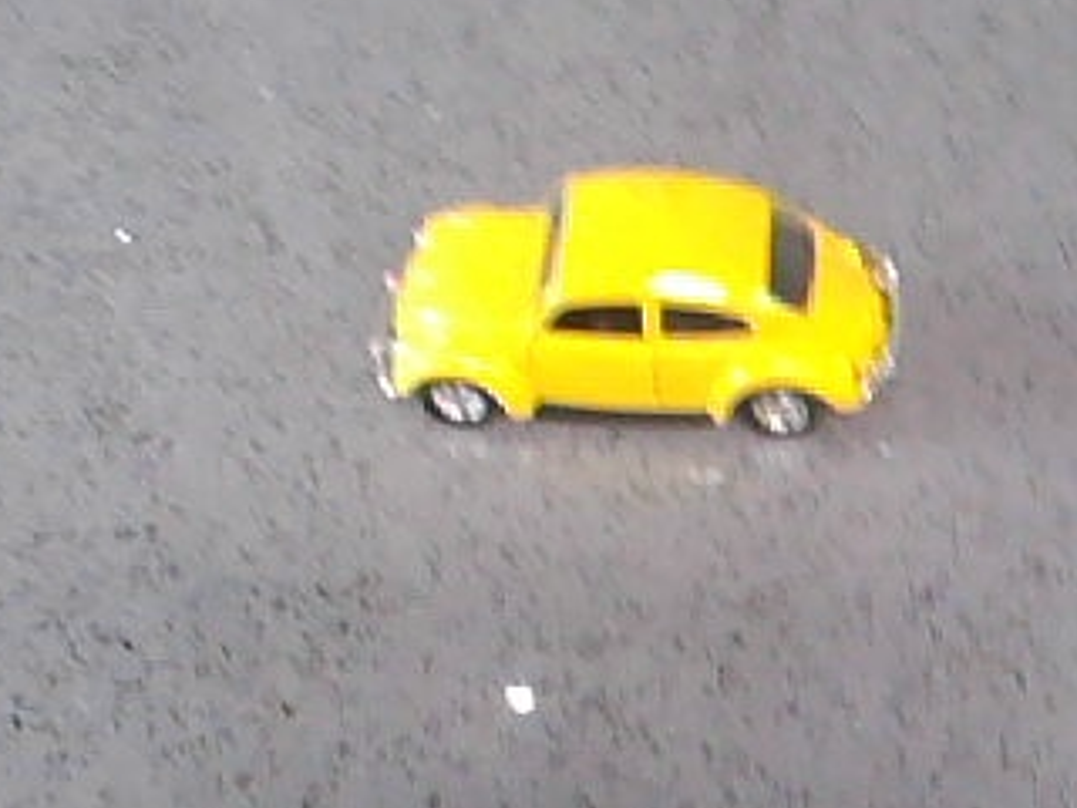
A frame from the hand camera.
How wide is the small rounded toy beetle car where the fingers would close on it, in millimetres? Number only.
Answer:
49
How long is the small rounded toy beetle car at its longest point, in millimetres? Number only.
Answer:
109
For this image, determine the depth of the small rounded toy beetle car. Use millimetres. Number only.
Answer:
331
